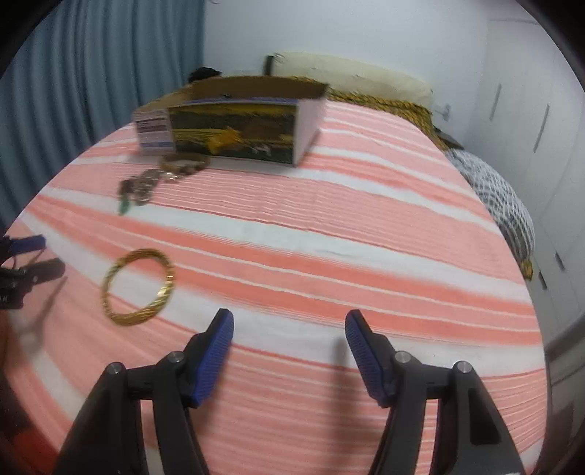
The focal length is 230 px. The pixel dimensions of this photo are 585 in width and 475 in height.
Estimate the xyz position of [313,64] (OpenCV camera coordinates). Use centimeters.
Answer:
(24.5, -182.4, 159.4)

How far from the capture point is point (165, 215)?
19.7 centimetres

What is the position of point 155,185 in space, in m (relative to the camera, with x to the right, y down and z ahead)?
(-0.162, -0.082, 0.230)

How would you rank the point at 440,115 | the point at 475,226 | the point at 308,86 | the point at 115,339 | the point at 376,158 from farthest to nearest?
1. the point at 440,115
2. the point at 308,86
3. the point at 376,158
4. the point at 475,226
5. the point at 115,339

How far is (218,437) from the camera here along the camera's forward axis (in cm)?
8.4

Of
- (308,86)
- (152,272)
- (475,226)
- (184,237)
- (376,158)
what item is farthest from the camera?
(308,86)

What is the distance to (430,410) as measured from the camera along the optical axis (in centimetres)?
9.3

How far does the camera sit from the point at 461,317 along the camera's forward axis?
0.445ft

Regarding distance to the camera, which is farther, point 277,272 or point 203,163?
point 203,163

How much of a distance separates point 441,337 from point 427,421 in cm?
6.2

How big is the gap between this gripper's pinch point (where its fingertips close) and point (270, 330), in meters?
0.02

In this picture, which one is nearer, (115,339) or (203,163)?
(115,339)

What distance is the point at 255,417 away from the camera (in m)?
0.10

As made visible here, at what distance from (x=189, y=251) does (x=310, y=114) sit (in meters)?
0.20

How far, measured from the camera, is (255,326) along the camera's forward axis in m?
0.13

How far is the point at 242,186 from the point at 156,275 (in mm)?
131

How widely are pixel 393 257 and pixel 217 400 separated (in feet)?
0.55

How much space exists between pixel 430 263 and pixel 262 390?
0.17 metres

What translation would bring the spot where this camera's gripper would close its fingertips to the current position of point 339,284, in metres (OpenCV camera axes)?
(0.035, -0.014, 0.026)

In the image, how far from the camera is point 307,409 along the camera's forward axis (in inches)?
3.92

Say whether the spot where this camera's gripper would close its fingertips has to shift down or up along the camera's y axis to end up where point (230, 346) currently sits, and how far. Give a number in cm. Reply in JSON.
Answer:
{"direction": "down", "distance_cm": 1.9}

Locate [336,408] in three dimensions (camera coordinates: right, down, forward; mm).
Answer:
(26, 86, 100)

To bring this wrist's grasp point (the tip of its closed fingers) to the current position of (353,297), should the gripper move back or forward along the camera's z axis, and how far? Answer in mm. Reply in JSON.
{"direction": "forward", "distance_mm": 19}

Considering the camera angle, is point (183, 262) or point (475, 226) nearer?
point (183, 262)

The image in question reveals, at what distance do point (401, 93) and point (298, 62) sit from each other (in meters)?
1.06

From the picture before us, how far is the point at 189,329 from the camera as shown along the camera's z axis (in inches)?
4.94

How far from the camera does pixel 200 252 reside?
168mm
